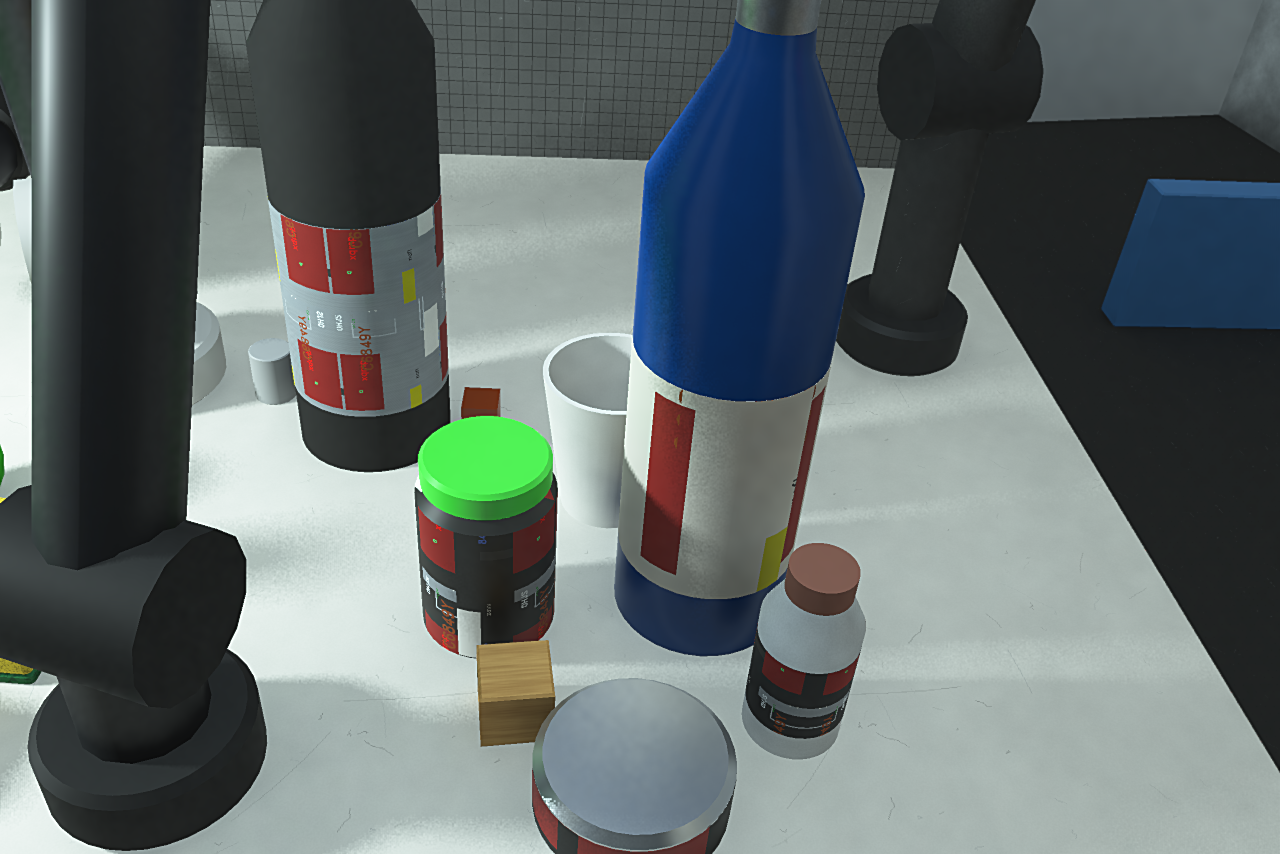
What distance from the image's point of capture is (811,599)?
18.41 inches

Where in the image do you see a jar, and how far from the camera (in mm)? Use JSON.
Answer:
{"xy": [486, 533], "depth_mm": 496}

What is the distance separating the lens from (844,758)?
1.702 feet

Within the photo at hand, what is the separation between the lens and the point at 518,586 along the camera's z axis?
20.49 inches

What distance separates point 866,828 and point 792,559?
4.81 inches

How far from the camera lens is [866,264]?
0.892m

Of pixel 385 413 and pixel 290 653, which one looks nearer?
pixel 290 653

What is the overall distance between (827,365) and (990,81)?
27.3 cm

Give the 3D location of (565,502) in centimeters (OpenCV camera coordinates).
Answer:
(-4.1, 4.2, 63.5)

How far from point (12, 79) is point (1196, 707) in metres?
0.638

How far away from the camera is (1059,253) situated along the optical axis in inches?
114.88

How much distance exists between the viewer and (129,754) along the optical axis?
44.8cm

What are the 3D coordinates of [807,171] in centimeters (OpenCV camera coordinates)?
(6.2, -9.4, 42.1)

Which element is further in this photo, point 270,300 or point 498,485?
point 270,300

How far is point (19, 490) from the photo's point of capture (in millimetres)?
423

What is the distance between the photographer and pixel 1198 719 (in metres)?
0.551

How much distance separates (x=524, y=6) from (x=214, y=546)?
63.9 cm

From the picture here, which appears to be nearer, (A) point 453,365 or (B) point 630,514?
(B) point 630,514
